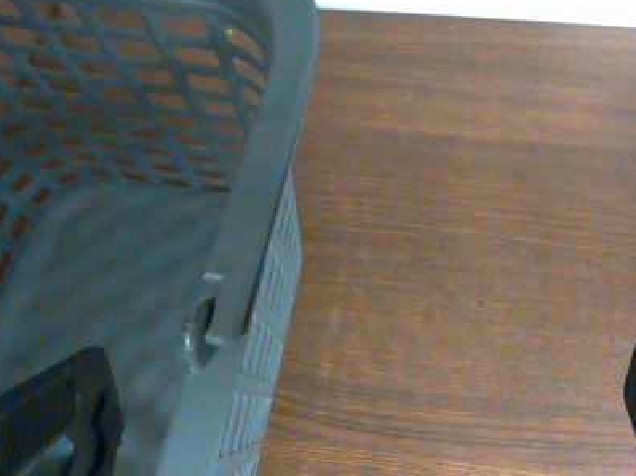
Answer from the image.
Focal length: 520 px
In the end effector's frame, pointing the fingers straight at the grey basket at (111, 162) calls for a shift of 22.1 centimetres left and 9.7 centimetres down.
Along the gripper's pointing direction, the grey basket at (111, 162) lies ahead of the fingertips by 32.8 centimetres.
